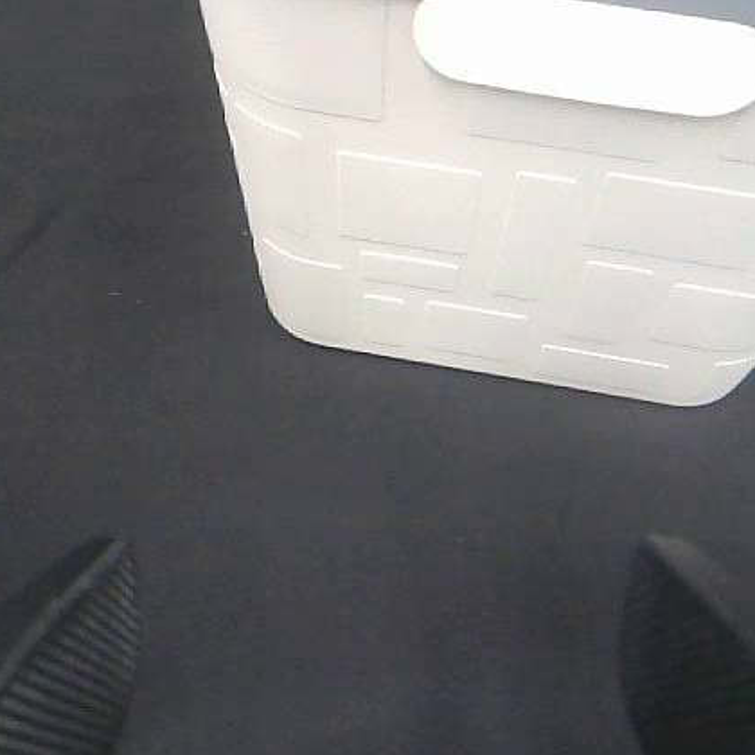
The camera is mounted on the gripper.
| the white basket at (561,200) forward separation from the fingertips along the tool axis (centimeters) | 18 |
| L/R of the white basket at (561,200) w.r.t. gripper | right |
